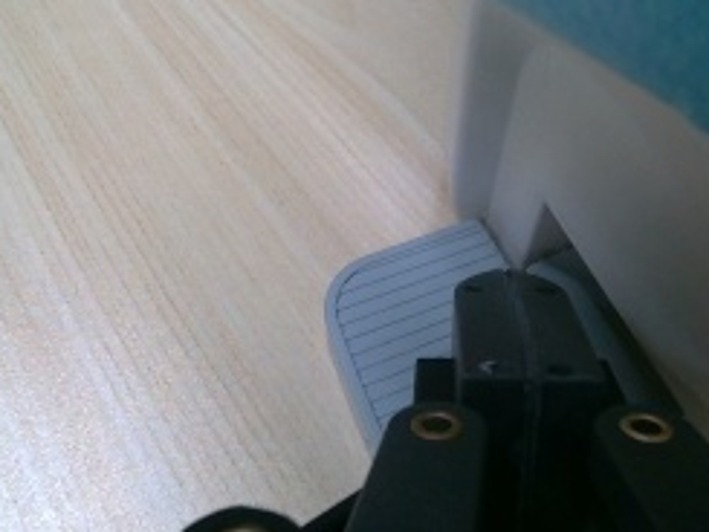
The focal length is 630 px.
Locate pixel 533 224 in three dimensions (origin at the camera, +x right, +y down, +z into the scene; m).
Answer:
(0.028, -0.007, 0.095)

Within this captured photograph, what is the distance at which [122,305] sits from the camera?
0.430 feet

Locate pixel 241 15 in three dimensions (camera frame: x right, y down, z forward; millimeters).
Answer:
(-30, -69, 179)

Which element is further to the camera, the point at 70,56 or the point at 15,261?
the point at 70,56

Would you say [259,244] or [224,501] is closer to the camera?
[224,501]

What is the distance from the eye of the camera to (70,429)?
118 mm

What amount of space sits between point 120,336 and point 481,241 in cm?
7.2

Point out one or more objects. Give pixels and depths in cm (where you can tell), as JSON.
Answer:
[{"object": "bin wall", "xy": [695, 279]}, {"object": "ribbed grey pedal", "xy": [397, 313], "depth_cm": 10.2}]

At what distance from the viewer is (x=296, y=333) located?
12.7 centimetres

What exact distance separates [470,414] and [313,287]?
0.069 metres

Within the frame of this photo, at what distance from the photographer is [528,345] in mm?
77

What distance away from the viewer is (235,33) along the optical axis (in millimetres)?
175

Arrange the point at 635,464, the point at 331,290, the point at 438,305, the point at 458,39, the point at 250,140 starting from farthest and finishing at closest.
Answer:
1. the point at 458,39
2. the point at 250,140
3. the point at 331,290
4. the point at 438,305
5. the point at 635,464

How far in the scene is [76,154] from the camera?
0.152 metres

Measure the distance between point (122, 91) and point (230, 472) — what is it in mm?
100

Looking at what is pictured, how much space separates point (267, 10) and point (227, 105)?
3.8 cm

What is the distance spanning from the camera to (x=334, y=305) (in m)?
0.122

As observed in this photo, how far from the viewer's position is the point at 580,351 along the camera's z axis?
0.244ft
